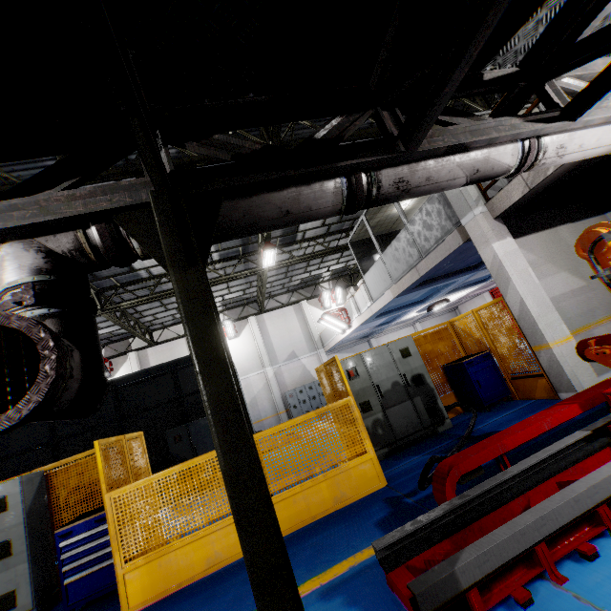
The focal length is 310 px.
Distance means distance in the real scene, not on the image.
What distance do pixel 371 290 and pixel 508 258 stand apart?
6.61 m

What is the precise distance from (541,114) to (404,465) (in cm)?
549

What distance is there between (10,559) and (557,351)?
10.1 metres

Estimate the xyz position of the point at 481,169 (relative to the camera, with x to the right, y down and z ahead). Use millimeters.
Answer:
(1753, -1354, 3041)

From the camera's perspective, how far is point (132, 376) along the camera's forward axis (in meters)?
10.9

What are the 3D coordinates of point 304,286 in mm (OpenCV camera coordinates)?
(-111, -1443, 23672)

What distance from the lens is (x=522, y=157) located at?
3164mm

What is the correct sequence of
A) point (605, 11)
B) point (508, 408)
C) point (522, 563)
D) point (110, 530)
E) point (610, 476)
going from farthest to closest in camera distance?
point (508, 408) > point (110, 530) > point (605, 11) > point (610, 476) > point (522, 563)

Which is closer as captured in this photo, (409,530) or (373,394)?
(409,530)

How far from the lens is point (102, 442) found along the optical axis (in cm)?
473

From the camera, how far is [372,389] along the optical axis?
6.79 metres

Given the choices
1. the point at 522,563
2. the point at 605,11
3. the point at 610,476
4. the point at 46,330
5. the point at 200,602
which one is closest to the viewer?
the point at 46,330

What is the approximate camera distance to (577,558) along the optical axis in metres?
2.33

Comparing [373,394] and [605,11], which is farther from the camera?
[373,394]

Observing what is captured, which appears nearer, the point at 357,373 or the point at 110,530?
the point at 110,530

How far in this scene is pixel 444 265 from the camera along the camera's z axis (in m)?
9.88

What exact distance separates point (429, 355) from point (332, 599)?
613 centimetres

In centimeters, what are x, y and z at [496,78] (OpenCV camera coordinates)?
(199, -236, 318)

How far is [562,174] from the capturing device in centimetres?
549

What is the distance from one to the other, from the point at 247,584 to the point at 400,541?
2.10 m

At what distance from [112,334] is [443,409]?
19.6 m

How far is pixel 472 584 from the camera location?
2.14 metres

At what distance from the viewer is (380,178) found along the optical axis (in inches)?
106
